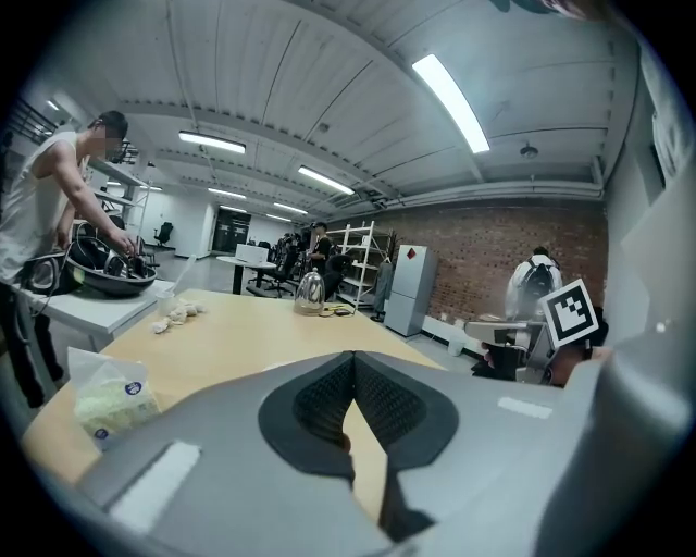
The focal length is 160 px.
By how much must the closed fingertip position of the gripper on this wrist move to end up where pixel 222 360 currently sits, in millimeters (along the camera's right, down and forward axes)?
(-329, 164, 212)

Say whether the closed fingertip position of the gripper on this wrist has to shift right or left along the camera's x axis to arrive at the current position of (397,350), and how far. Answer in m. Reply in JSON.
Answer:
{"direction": "right", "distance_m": 0.176}

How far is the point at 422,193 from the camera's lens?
3243mm

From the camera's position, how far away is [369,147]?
2.182 meters

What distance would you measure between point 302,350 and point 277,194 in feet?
17.772

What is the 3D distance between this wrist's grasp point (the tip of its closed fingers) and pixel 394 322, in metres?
2.797

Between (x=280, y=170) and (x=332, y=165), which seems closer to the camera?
(x=332, y=165)

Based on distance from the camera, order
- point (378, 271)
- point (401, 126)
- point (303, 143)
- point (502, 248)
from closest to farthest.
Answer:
1. point (401, 126)
2. point (502, 248)
3. point (303, 143)
4. point (378, 271)

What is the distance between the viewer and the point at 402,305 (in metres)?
2.607

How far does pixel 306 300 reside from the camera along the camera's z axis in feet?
2.567

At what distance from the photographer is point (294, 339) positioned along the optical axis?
52.8cm

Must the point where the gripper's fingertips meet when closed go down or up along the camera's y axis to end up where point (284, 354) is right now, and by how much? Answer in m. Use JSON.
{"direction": "down", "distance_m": 0.182}

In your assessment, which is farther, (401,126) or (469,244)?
(469,244)

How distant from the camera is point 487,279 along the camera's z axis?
210.2 centimetres

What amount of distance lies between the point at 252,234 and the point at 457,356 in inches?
232.93

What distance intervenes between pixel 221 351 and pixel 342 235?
15.969 feet

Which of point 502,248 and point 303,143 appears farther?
point 303,143

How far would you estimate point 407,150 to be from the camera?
206.1 centimetres

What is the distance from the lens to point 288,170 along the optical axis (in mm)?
3285

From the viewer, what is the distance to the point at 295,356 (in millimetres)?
438

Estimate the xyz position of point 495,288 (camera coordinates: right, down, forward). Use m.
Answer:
(2.186, 0.221, 1.999)

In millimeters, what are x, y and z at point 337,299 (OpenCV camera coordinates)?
(-334, 672, 4274)

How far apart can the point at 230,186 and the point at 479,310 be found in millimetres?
6923

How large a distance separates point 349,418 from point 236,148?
3.295 m

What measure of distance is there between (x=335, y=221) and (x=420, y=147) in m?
3.928

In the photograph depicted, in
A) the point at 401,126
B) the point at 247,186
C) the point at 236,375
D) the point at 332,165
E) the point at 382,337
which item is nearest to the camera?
the point at 236,375

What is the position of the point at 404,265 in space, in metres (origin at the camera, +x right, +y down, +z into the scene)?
(0.894, -0.138, 2.658)
